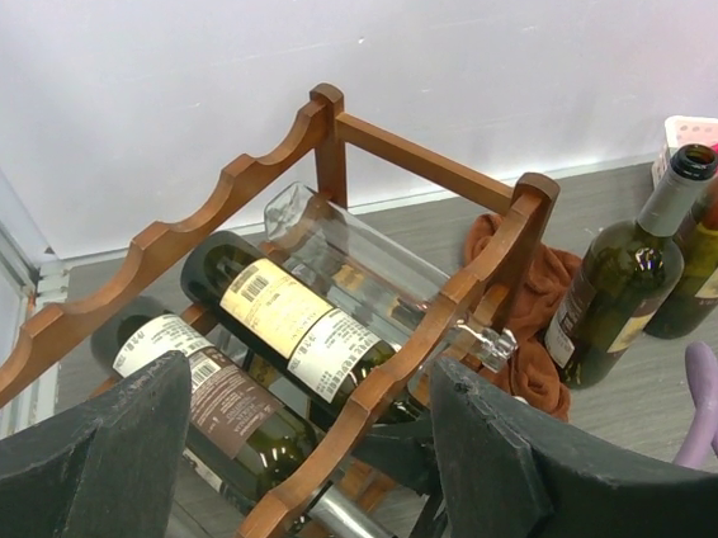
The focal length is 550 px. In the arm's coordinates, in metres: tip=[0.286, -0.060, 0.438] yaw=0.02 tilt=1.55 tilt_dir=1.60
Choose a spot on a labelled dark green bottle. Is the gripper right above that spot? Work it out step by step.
Labelled dark green bottle: at (322, 349)
Where the gripper would land: below the image
Offset right in the image: about -0.008 m
Offset up in the image: about 0.157 m
Image right, in the arm's axes = (cos(yaw), sin(yaw)) = (cos(0.02), sin(0.02)) = (1.000, 0.020)
Image up, in the arm's axes = (-sin(yaw), cos(yaw)) = (-0.020, 1.000)
Move = offset right * image right + offset up * image up = -0.008 * (1.000, 0.020) + 0.157 * (-0.020, 1.000) = (-0.011, 0.157) m
Target = tip + move = (0.286, -0.060) + (-0.011, 0.157) = (0.275, 0.097) m
Distance to move = sqrt((-0.011)^2 + 0.157^2) = 0.157 m
Lined up (within 0.02 m)? 0.157 >= 0.02, so no
